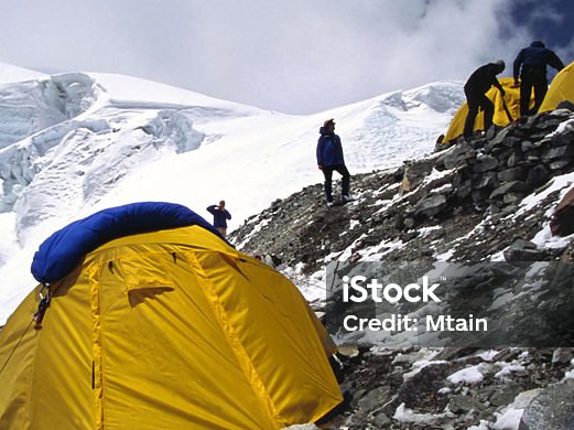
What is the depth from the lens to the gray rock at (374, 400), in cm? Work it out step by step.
Edges: (357, 408), (391, 392)
Actual span across the line of sight ≈ 28.5 cm
Span in pixels = sqrt((391 - 357)^2 + (408 - 392)^2) = 38 px
Focal length ≈ 540 px
Depth = focal length * actual span / span in pixels = 540 * 28.5 / 38 = 405.0 cm
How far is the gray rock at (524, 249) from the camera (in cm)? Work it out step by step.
Edges: (502, 253), (542, 251)
Actual span across the line of sight ≈ 36.0 cm
Span in pixels = sqrt((542 - 502)^2 + (253 - 251)^2) = 40 px
Depth = focal length * actual span / span in pixels = 540 * 36.0 / 40 = 486.0 cm
